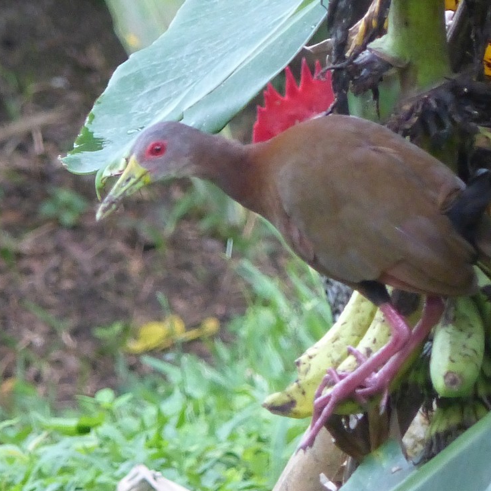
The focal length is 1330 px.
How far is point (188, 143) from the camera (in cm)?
108.4
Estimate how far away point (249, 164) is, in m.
1.092
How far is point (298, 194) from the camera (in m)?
1.019
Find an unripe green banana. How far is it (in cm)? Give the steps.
Pixel: (322, 358)
Opposite edges: (279, 413), (369, 301)
Apparent size = sqrt((369 - 279)^2 + (413 - 301)^2) = 144 px
True size ≈ 11.5 cm
Distance = focal length * true size / apparent size = 1330 * 11.5 / 144 = 106.2 cm
